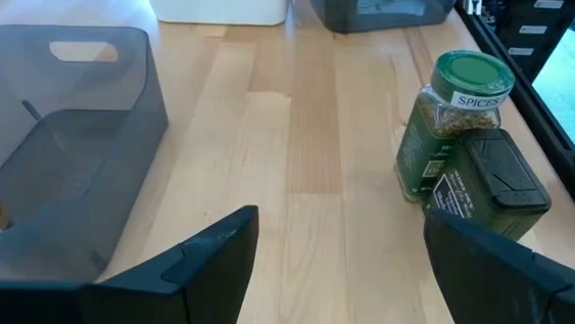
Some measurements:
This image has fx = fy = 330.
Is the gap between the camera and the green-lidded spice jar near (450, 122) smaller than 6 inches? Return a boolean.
False
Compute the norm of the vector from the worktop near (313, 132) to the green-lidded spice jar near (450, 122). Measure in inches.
6
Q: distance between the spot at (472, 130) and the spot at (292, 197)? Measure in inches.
5
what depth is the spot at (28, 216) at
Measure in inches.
10
